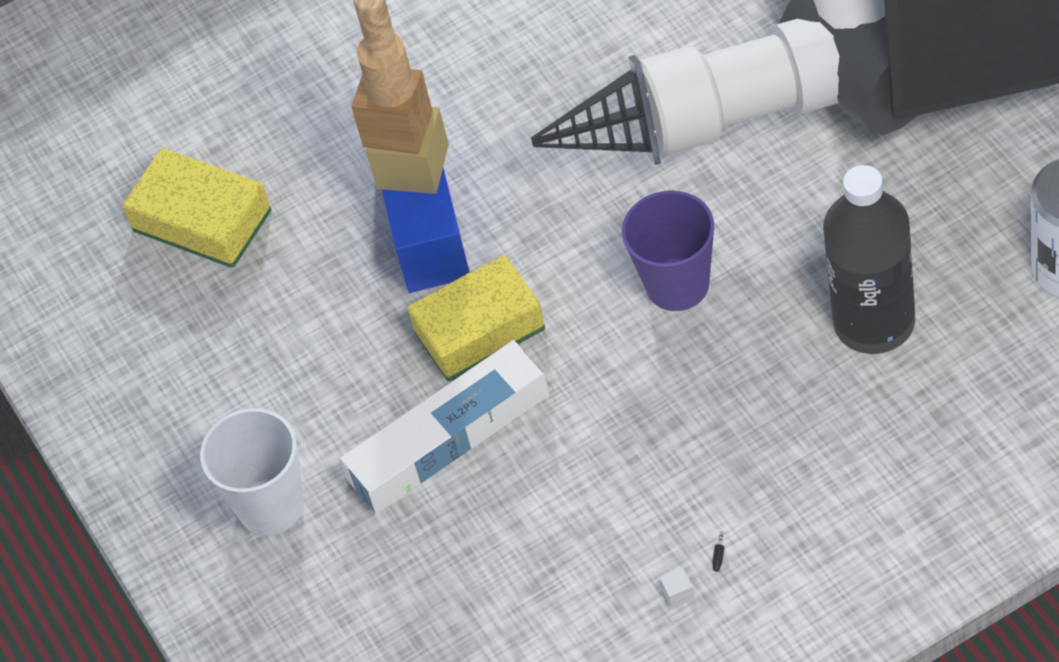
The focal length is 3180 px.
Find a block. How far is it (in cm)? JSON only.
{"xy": [394, 121], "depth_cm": 262.8}
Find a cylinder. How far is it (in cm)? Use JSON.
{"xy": [376, 27], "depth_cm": 255.0}
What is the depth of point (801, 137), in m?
2.766
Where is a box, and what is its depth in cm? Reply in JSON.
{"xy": [444, 426], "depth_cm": 260.8}
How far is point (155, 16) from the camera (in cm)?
294.3
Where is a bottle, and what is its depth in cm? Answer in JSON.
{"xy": [869, 265], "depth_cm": 252.6}
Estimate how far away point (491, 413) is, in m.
2.616
